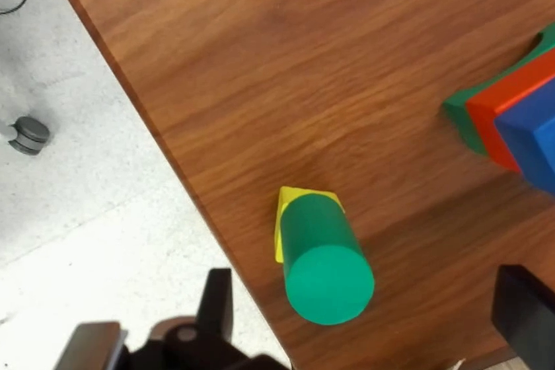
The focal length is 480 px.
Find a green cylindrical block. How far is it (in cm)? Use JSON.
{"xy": [329, 281], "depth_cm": 15.1}
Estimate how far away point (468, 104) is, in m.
0.195
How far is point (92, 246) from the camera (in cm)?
102.3
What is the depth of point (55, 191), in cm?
98.5
